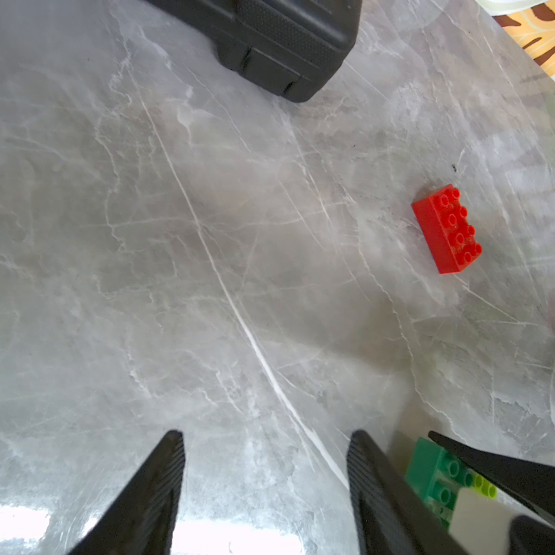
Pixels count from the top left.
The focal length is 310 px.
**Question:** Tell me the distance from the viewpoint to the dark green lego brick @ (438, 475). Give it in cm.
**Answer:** ~20.6 cm

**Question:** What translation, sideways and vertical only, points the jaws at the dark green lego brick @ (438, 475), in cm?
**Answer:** 11.5 cm to the right; 11.6 cm down

